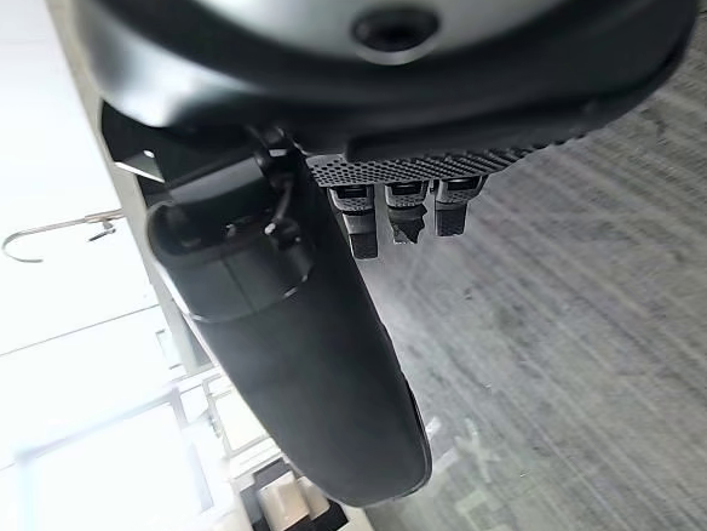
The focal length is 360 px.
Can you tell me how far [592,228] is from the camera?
64.9 centimetres

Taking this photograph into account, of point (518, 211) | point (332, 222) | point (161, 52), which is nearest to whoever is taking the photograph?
point (161, 52)

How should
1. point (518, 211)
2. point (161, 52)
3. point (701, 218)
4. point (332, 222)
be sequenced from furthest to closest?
point (518, 211)
point (701, 218)
point (332, 222)
point (161, 52)

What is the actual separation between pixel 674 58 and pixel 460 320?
3.327ft

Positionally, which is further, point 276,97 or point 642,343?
point 642,343

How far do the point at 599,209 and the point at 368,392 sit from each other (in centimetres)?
71.1

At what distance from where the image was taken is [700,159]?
0.456 m

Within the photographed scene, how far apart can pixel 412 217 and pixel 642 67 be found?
0.129 metres

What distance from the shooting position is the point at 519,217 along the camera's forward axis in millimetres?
764

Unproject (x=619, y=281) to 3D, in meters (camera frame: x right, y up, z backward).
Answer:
(0.465, -0.029, -0.636)

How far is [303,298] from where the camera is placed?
0.062 metres

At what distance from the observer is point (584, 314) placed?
70.7 cm

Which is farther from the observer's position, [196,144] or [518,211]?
[518,211]

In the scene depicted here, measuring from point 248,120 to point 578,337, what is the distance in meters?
0.839

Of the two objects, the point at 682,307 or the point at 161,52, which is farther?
the point at 682,307

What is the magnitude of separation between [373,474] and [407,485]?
1.0 centimetres

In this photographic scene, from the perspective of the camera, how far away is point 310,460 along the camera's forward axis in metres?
0.073

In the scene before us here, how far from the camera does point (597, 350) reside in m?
0.703

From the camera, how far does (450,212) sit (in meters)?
0.174

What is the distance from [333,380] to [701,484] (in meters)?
0.887

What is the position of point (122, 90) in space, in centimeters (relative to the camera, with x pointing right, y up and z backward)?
(-3.1, 2.3, -4.9)

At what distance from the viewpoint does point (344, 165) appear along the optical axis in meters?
0.084

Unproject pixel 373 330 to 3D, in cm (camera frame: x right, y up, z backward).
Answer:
(0.4, -1.3, -7.1)
